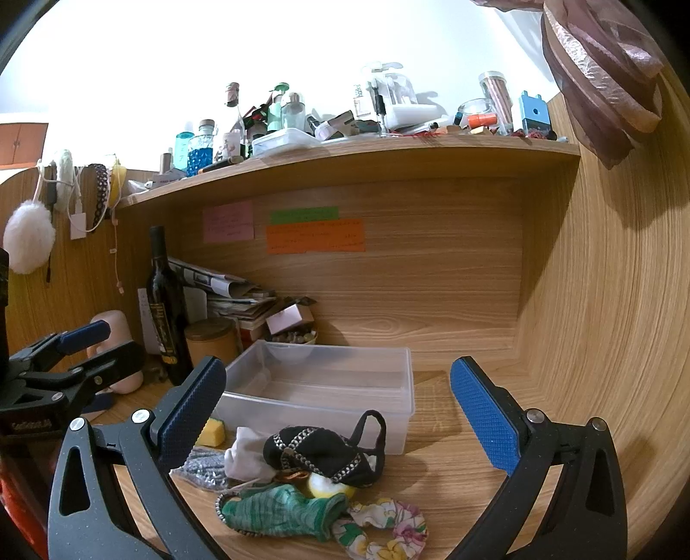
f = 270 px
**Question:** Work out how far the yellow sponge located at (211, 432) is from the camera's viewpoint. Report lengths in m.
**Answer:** Approx. 0.269m.

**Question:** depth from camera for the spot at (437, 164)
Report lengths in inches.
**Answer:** Approx. 12.7in.

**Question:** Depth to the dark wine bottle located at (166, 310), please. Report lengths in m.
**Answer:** Approx. 0.381m.

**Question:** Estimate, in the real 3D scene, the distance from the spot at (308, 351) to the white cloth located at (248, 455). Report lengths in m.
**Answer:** Approx. 0.224m.

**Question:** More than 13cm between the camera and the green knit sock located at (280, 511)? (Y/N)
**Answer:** Y.

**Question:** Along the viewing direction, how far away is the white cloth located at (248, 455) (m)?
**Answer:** Approx. 0.208m.

